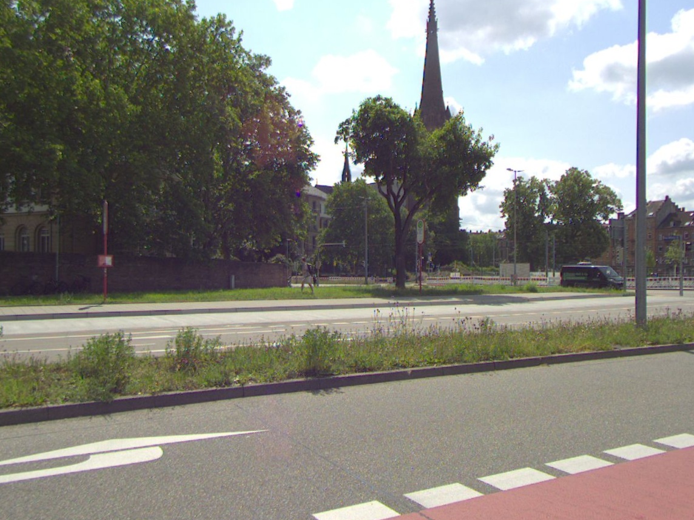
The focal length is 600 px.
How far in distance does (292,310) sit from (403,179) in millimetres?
15824

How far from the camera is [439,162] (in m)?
33.5

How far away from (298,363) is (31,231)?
1900 inches

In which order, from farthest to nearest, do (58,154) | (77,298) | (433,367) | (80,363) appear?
1. (58,154)
2. (77,298)
3. (433,367)
4. (80,363)

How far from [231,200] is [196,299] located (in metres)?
24.2

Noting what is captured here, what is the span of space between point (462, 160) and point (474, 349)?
87.3 ft

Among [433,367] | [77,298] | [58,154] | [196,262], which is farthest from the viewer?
[196,262]

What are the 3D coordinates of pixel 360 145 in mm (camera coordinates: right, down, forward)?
(680, -6356, 34575)

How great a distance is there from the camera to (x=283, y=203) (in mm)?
44475

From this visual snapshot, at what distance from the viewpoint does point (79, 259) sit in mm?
34120

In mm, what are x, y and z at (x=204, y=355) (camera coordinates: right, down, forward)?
(-1880, 1204, 7718)

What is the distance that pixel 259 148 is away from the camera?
4640 centimetres

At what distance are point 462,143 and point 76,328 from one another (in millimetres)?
24674

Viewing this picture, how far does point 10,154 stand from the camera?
25.8m

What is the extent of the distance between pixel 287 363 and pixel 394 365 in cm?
136

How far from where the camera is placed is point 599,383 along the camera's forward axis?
25.1ft

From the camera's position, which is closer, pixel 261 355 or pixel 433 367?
pixel 261 355

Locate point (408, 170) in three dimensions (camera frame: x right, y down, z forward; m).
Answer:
(3.41, -4.92, 34.50)

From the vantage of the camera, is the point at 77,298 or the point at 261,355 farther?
the point at 77,298

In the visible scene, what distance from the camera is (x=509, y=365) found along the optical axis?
878cm

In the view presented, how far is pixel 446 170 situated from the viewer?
3379cm

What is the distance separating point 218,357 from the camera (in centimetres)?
782

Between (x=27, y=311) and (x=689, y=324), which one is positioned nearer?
(x=689, y=324)
